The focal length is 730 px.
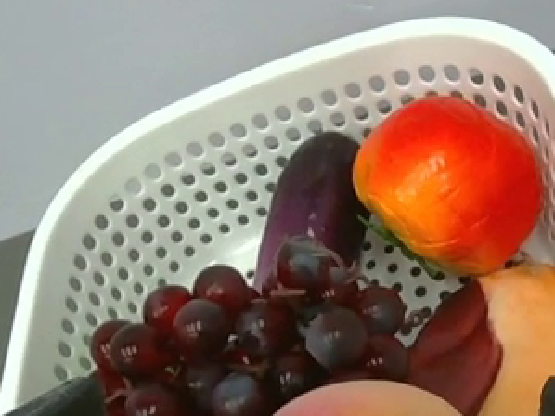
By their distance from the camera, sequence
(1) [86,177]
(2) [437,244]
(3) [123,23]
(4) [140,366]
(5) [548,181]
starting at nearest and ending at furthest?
(4) [140,366] → (2) [437,244] → (5) [548,181] → (1) [86,177] → (3) [123,23]

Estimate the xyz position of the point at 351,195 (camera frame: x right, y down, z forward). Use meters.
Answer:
(0.033, -0.005, 0.324)

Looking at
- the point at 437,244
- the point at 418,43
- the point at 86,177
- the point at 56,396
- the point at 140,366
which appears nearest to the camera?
the point at 56,396

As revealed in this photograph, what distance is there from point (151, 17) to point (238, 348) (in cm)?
20.5

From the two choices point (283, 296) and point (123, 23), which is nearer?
point (283, 296)

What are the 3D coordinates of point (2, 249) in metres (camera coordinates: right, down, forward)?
(-0.179, 0.028, 0.490)

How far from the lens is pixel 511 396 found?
0.788ft

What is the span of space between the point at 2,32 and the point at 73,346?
0.17 meters

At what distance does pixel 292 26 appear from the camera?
15.69 inches

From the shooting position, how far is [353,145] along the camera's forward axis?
340mm

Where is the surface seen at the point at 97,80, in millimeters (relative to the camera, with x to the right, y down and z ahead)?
(-97, -68, 417)

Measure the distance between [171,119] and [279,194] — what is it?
6.7 cm

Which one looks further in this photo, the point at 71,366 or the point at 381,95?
the point at 381,95

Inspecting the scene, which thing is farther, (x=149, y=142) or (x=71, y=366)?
(x=149, y=142)

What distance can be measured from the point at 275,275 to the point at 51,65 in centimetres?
20.6

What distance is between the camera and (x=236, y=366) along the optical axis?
9.85 inches

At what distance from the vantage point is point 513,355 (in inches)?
9.99

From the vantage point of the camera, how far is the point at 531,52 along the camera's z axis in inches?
11.38

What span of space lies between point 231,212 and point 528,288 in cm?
16.5

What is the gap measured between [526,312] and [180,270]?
0.19 meters

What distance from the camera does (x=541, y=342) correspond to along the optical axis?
0.26m

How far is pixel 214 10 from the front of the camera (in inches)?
15.35

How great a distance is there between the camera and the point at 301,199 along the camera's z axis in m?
0.32
